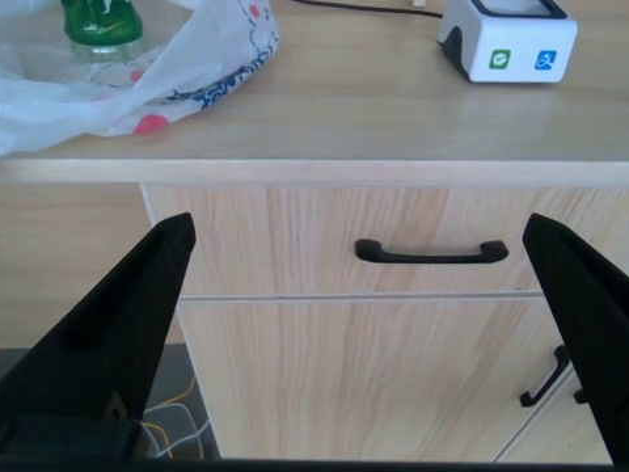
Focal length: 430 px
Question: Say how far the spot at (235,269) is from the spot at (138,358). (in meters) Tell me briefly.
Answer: I get 0.287 meters.

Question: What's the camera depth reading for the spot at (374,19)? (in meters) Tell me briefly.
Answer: Depth: 0.550 meters.

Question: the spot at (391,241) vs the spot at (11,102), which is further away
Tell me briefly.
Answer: The spot at (391,241) is deeper.

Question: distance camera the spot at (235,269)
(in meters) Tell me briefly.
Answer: Close to 0.381 meters.

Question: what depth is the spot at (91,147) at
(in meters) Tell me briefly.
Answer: Roughly 0.308 meters.

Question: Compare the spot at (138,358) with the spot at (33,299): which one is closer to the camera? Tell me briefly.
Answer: It's the spot at (138,358).

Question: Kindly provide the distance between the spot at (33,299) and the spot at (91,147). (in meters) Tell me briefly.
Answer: It comes to 1.020 meters.

